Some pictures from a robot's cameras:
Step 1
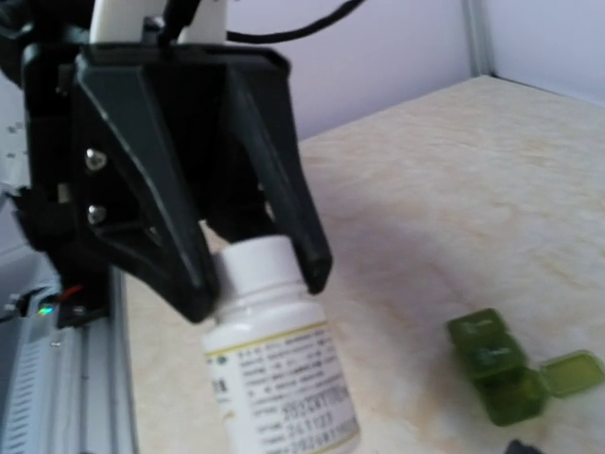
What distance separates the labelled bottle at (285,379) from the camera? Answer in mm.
107 mm
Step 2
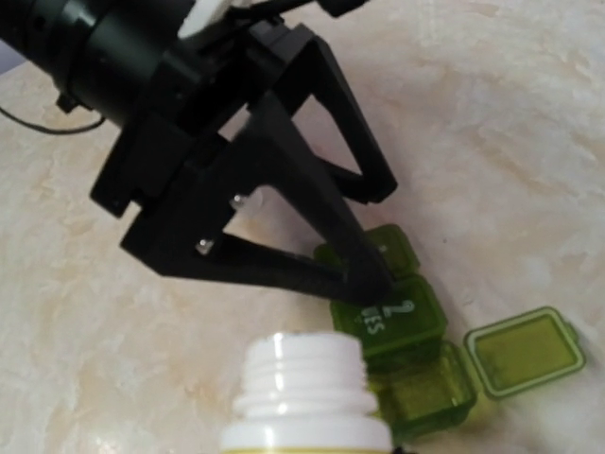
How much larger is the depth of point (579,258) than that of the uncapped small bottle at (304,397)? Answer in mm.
123 mm
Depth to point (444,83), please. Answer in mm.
319 mm
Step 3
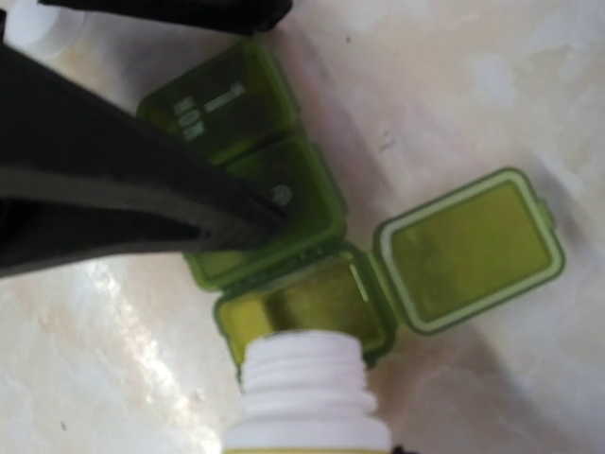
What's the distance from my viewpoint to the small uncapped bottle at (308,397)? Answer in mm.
83 mm
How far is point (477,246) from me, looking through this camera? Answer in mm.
109 mm
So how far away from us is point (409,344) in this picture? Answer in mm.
126 mm
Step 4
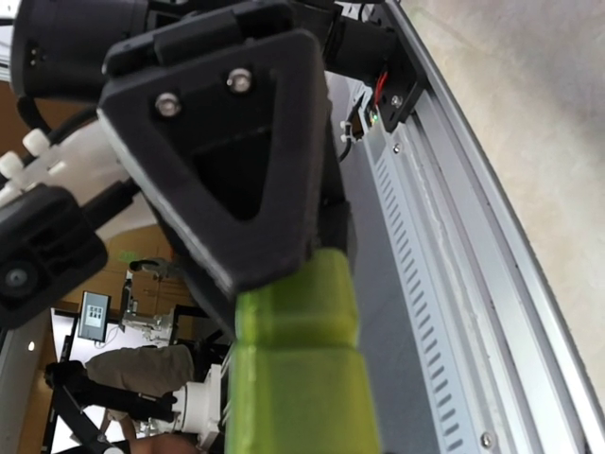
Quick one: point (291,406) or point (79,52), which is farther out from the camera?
point (79,52)
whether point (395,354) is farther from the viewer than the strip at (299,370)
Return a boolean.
true
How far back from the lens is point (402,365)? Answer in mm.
376 mm
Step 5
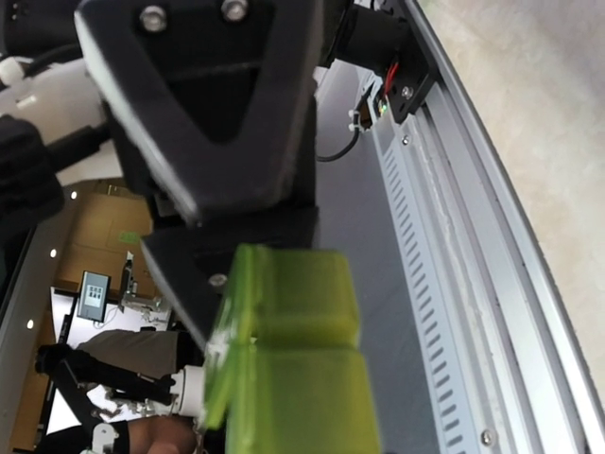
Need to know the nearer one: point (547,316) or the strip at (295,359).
the strip at (295,359)
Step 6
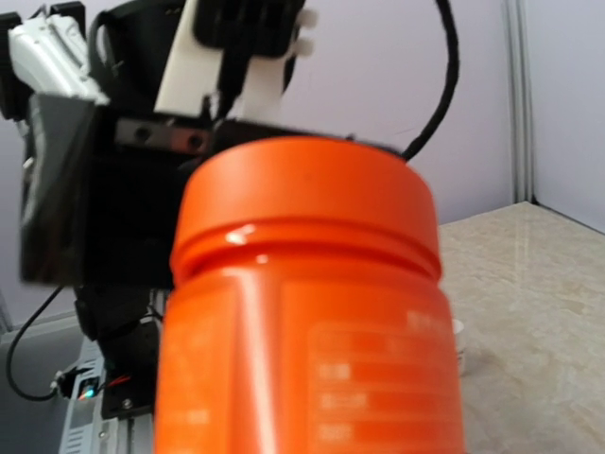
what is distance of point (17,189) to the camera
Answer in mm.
701 mm
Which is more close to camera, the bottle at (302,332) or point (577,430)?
the bottle at (302,332)
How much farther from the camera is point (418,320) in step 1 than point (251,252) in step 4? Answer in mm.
291 mm
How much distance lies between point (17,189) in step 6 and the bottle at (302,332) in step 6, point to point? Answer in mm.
784 mm
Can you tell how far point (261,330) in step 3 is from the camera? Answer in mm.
115 mm
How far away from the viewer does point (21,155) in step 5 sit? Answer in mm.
144 mm
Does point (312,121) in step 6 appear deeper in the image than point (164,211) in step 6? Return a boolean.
true
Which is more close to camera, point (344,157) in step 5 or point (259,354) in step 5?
point (259,354) in step 5
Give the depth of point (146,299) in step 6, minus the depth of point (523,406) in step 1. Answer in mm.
284 mm
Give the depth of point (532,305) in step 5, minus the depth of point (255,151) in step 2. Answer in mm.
136 mm
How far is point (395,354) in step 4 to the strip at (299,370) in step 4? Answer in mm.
330 mm
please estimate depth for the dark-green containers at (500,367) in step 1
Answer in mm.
294 mm
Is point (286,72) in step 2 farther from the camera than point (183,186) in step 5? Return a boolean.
true
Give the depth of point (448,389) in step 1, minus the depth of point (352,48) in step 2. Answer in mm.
-58 mm
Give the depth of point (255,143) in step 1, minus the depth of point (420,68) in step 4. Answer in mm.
-284 mm
